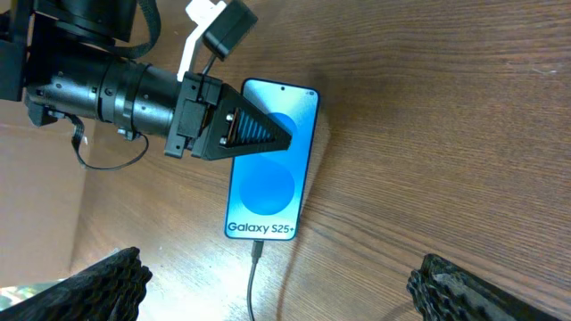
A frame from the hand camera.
### Is the gripper more to the left than the phone is?
[A] Yes
[B] No
[B] No

### Along the gripper's pointing direction, how far is the fingertip plane from the phone?
[A] 18cm
[B] 8cm
[A] 18cm

